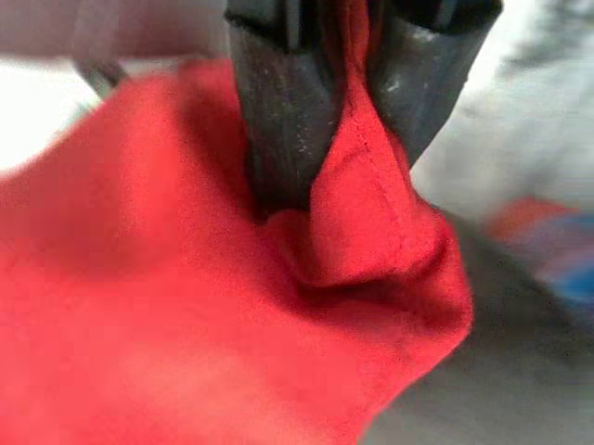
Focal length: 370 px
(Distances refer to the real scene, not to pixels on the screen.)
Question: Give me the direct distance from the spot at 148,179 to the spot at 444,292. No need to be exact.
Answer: About 59 mm.

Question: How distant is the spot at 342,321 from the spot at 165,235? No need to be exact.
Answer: About 35 mm.

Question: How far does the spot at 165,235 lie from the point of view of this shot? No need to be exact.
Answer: About 66 mm.

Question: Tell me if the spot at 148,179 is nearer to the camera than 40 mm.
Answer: No.

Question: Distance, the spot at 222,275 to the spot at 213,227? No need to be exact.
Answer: About 9 mm.

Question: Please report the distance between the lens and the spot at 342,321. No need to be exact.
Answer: About 64 mm.

